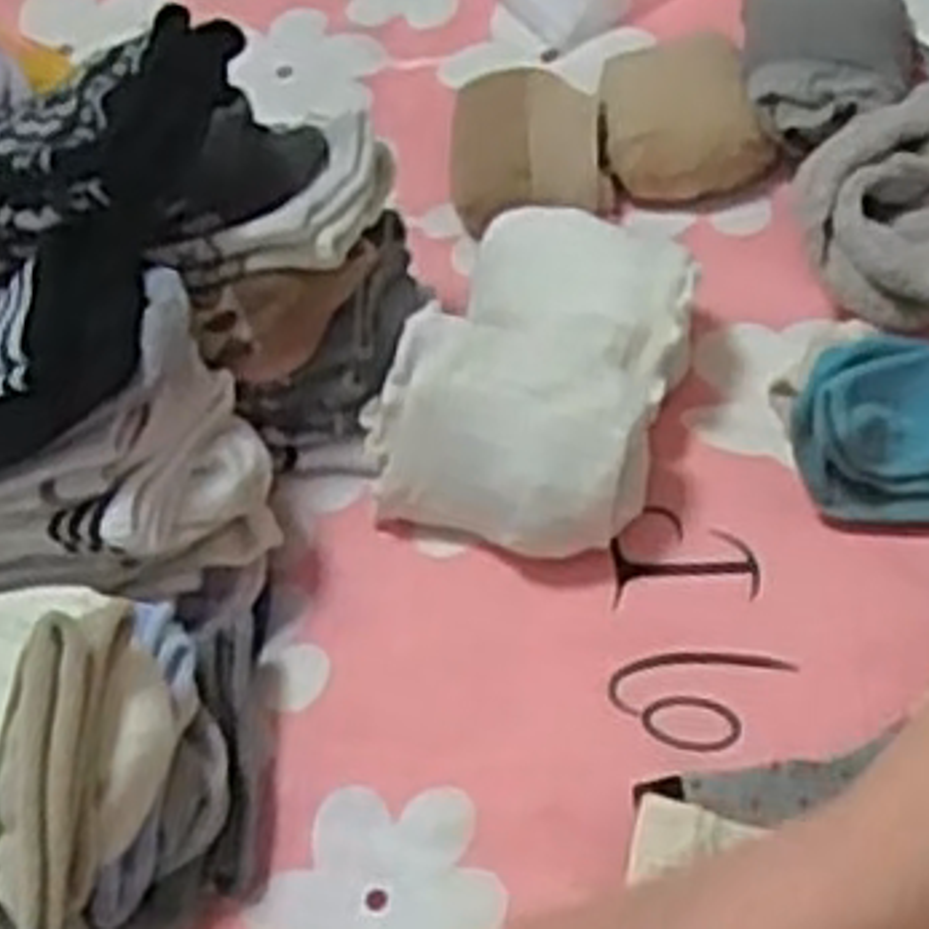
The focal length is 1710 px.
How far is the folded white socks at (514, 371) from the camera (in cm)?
60.8
